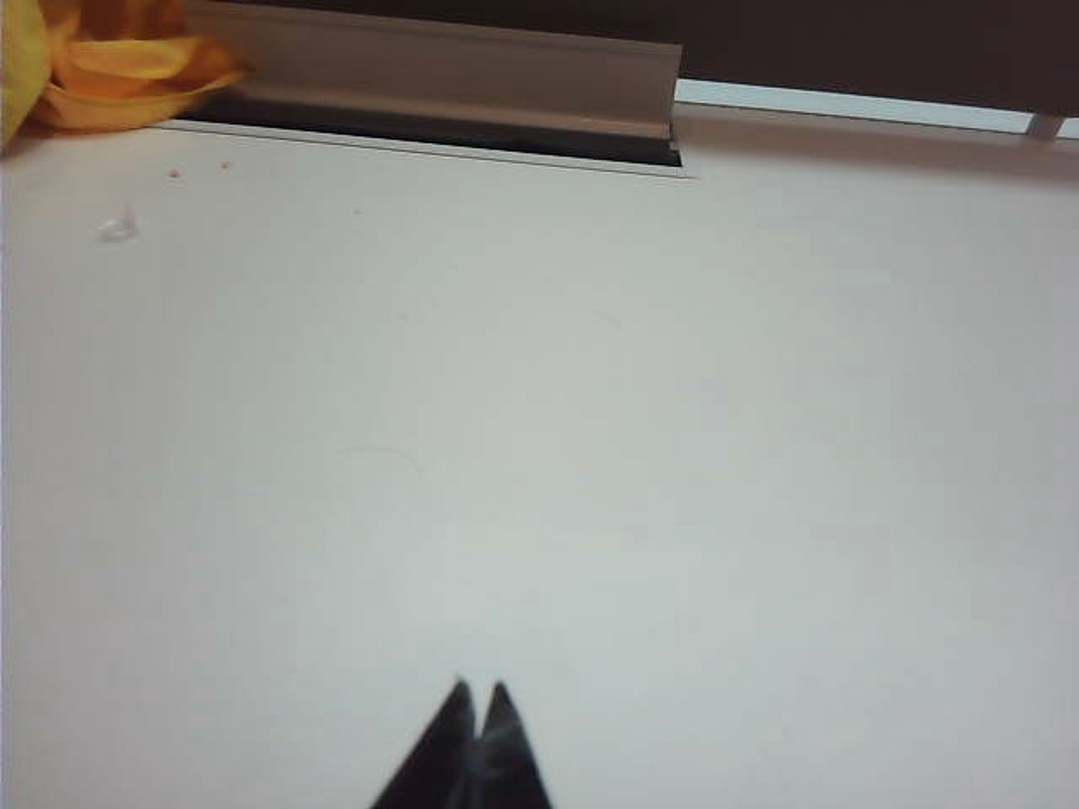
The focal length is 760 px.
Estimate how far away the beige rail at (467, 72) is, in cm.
56.5
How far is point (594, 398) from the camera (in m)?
0.32
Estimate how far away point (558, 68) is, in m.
0.57
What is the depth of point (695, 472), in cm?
29.3
